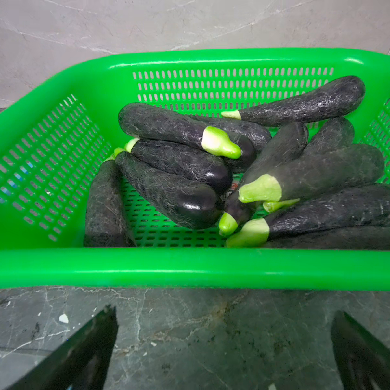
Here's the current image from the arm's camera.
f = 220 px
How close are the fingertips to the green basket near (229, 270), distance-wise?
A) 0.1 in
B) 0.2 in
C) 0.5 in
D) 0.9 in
D) 0.9 in
